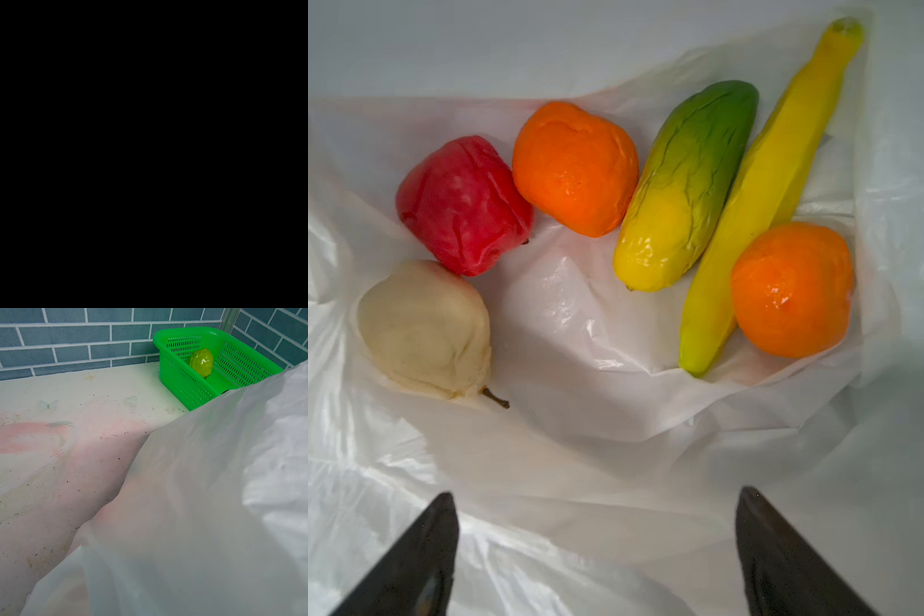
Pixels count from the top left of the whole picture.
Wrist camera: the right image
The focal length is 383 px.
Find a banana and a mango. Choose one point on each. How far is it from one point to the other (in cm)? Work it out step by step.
Banana: pixel (767, 194), depth ≈ 20.0 cm
Mango: pixel (685, 188), depth ≈ 20.3 cm
Difference across the image ≈ 4.2 cm
Depth difference = 20.3 − 20.0 = 0.3 cm
Distance = √(difference across the image² + depth difference²) = √(4.2² + 0.3²) = 4.2 cm
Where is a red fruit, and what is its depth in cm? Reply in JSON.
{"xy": [463, 205], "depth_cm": 20.0}
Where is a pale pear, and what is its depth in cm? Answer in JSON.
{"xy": [426, 330], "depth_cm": 21.2}
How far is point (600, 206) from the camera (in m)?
0.205
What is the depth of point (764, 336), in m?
0.191
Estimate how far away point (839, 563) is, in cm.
18.8
